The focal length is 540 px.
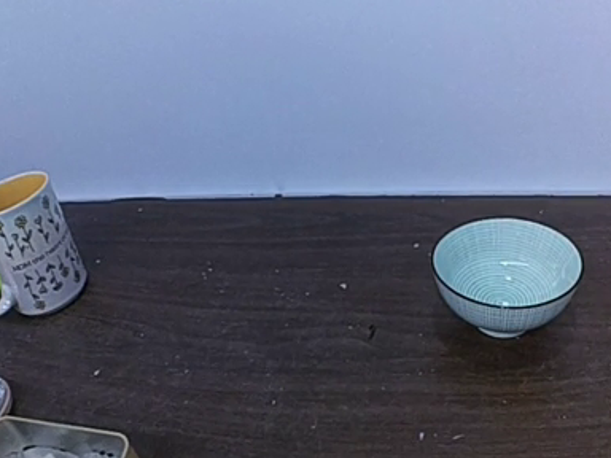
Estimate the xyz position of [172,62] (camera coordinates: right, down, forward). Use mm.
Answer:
(-158, -192, 599)

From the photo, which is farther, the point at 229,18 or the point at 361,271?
the point at 229,18

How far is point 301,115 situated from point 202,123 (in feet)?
0.405

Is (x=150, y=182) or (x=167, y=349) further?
(x=150, y=182)

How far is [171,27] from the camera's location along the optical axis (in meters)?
0.577

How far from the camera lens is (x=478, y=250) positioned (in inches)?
16.13

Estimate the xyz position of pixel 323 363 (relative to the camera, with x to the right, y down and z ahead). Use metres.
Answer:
(0.013, 0.100, 0.394)

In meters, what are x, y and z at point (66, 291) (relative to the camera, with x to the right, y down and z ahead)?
(-0.238, 0.061, 0.497)

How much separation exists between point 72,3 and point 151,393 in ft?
1.563

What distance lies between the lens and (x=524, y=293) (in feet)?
1.289

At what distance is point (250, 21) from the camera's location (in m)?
0.553

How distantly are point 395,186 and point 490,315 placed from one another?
29.3cm

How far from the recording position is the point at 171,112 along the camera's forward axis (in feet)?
2.083

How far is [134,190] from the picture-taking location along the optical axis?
710mm

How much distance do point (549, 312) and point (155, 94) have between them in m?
0.504

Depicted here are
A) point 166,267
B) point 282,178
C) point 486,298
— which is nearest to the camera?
point 486,298

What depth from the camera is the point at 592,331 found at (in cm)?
36.8

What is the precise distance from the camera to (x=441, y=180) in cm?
59.9

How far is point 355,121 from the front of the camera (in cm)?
58.7

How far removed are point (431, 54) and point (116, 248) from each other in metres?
0.401

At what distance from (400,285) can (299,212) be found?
17.4 cm

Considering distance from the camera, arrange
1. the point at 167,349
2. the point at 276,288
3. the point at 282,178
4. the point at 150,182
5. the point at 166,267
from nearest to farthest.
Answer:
the point at 167,349
the point at 276,288
the point at 166,267
the point at 282,178
the point at 150,182

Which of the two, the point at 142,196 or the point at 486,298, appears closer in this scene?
the point at 486,298
